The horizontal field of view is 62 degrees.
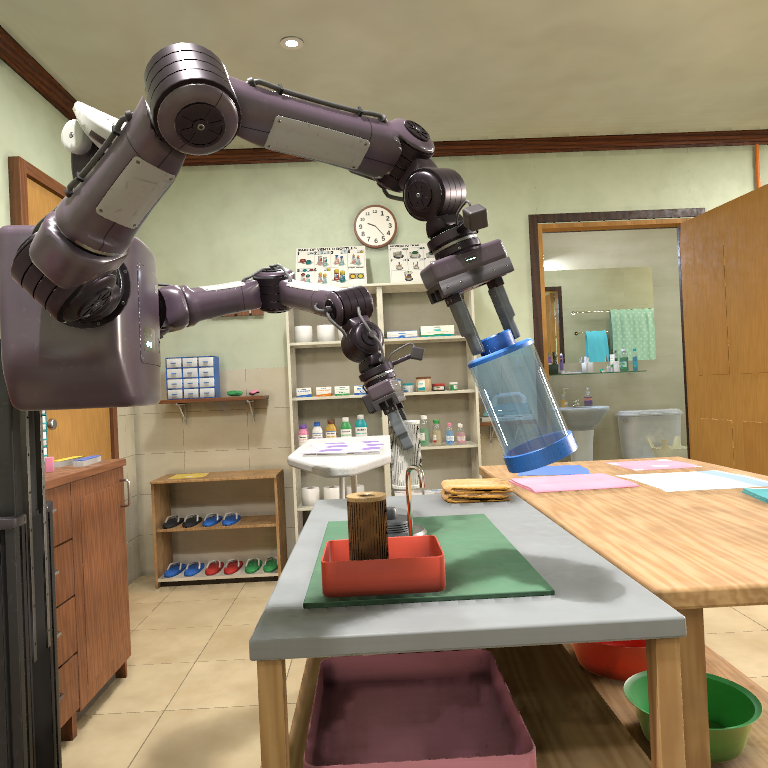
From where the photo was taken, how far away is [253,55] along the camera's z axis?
112.48 inches

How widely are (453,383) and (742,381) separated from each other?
62.43 inches

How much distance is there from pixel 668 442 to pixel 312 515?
457.5cm

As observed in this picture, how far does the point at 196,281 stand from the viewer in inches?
156.90

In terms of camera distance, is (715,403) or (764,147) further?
(764,147)

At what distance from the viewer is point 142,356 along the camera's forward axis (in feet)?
3.29

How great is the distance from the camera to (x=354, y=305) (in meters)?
1.20

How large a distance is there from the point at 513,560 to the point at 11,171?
2.69 m

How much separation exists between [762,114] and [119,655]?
4.37 metres

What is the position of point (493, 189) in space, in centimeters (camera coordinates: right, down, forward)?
(68.9, -122.5, 403.2)

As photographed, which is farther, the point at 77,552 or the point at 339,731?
the point at 77,552

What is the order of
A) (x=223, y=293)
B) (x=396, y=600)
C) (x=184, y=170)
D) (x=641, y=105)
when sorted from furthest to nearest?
(x=184, y=170)
(x=641, y=105)
(x=223, y=293)
(x=396, y=600)

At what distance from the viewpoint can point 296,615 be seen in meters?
0.83

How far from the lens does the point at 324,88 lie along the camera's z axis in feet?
10.50

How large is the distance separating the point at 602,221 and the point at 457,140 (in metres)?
1.05

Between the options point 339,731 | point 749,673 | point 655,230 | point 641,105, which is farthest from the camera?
point 655,230

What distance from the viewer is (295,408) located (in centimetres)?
386.1

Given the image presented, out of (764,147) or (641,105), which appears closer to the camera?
(641,105)

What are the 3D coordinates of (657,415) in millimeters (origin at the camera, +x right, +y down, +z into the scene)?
(2257, 260, 5285)

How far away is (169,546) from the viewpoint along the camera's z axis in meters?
3.90

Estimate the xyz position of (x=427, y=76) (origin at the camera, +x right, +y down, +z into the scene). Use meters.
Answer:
(0.212, -1.500, 3.124)

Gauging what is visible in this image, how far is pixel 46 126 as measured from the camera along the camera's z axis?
3024 millimetres

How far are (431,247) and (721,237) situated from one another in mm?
3427
